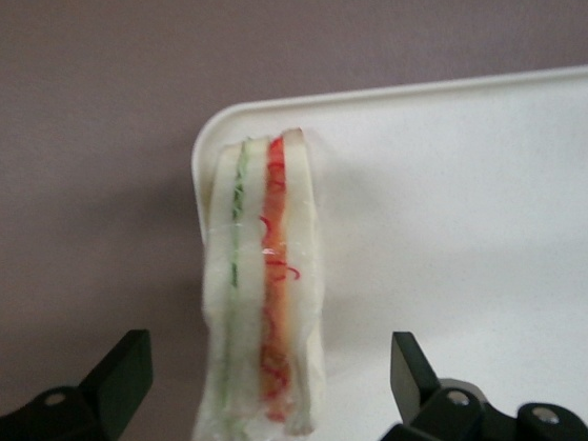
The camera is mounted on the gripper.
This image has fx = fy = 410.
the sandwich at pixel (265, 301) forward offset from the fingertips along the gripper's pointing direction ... 7mm.
